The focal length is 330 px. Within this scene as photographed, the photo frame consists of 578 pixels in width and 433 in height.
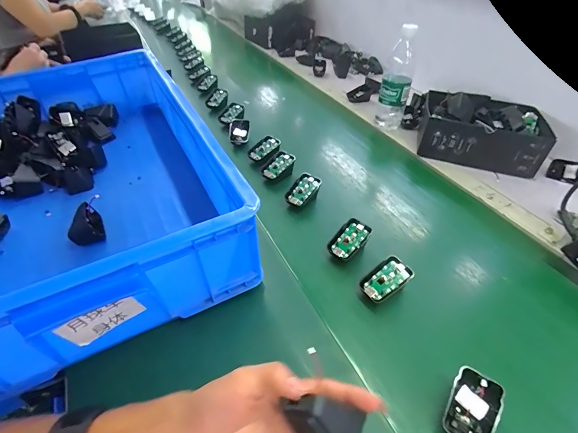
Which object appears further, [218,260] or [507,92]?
[507,92]

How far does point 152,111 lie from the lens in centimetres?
86.8

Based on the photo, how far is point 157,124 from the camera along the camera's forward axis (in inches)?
34.88

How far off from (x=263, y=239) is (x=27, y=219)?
40.2 cm

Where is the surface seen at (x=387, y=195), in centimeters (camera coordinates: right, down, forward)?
(19.2, -4.0, 64.9)

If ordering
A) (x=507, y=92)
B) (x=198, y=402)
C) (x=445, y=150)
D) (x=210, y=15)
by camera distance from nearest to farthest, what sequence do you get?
(x=198, y=402)
(x=445, y=150)
(x=507, y=92)
(x=210, y=15)

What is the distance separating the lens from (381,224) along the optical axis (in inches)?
22.78

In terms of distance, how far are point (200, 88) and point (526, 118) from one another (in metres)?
0.861

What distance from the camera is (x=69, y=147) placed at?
66.4 centimetres

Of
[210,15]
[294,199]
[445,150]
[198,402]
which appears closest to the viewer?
[198,402]

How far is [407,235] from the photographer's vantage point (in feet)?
1.849

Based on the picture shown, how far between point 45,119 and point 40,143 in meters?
0.079

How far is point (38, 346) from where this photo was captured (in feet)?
1.122

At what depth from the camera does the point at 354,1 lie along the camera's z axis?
1.277 meters

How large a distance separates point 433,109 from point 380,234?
1.202 feet

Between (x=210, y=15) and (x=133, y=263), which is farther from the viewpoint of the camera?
(x=210, y=15)

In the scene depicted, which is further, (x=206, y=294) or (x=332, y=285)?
(x=332, y=285)

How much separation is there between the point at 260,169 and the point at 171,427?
491 mm

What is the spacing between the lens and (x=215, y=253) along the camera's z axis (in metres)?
0.378

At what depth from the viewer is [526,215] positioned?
24.00 inches

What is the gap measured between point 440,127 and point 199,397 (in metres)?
0.673

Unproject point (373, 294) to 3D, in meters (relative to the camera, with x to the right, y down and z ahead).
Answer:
(0.114, 0.105, 0.452)

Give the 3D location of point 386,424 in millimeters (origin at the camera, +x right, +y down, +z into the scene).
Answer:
(95, 203, 325)
